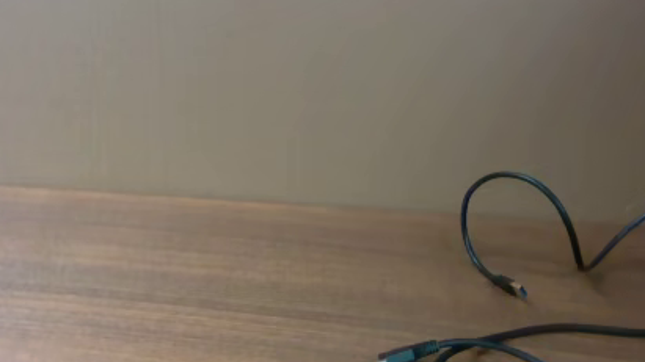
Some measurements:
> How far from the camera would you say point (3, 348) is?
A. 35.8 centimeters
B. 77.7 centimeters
A. 35.8 centimeters
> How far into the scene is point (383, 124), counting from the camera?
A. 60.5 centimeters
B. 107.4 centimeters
A. 60.5 centimeters
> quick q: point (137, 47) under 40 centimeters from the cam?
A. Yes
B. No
B. No
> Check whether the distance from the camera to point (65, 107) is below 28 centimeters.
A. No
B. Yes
A. No
